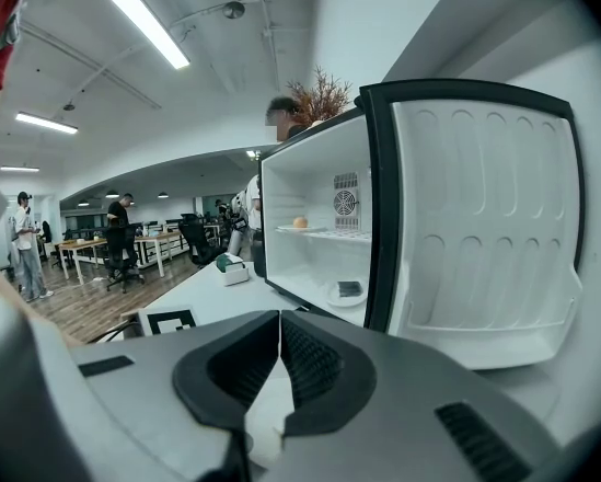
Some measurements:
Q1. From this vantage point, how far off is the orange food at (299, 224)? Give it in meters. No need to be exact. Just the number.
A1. 0.50

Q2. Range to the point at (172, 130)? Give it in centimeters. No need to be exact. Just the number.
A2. 216

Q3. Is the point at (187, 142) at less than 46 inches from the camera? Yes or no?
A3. no

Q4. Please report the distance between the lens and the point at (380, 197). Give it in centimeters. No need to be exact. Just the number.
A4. 23

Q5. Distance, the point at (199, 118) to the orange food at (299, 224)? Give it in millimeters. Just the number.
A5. 3208

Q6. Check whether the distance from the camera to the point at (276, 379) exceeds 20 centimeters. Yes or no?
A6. yes

